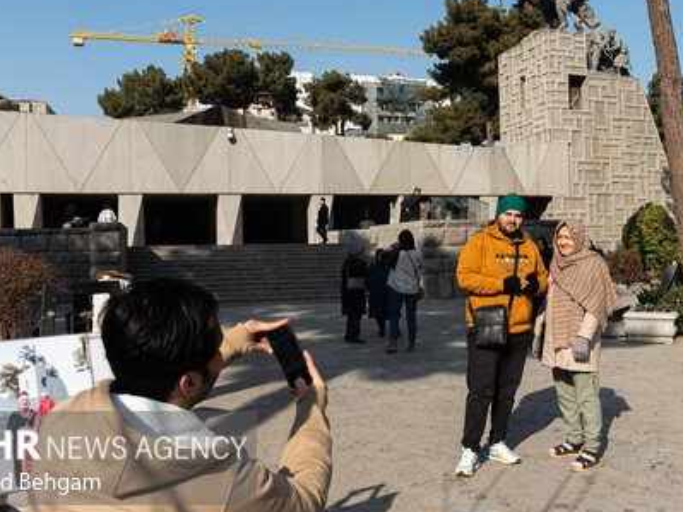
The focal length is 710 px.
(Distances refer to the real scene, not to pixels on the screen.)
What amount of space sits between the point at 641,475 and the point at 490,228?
1.92 m

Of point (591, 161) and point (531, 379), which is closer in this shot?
point (531, 379)

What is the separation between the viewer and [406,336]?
35.4 ft

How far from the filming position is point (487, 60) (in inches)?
1469

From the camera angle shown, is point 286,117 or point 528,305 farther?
point 286,117

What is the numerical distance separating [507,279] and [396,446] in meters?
1.62

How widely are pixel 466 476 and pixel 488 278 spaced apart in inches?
52.0

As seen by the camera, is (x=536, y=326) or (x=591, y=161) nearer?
(x=536, y=326)

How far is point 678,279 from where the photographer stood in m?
11.8

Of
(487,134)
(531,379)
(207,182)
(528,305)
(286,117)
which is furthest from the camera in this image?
(286,117)

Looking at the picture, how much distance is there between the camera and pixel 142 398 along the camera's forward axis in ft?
4.42

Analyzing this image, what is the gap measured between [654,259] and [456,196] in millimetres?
9801

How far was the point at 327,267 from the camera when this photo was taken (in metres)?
20.3

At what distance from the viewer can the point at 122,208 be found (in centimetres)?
2329

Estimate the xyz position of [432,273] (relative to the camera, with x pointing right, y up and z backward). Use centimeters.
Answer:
(209, -39, -1627)

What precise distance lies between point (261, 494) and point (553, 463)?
13.3 feet

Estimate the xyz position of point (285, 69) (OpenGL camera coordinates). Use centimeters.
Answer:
(-369, 1243, -4792)

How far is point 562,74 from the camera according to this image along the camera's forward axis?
25.1 metres

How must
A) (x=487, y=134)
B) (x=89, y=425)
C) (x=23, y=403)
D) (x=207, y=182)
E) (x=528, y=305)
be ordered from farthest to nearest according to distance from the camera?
(x=487, y=134), (x=207, y=182), (x=528, y=305), (x=23, y=403), (x=89, y=425)

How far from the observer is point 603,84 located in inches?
1018

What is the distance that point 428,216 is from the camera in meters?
25.8

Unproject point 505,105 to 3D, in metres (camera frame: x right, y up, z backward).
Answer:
(6.58, 6.03, -28.02)

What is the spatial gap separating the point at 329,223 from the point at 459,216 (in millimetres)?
4587
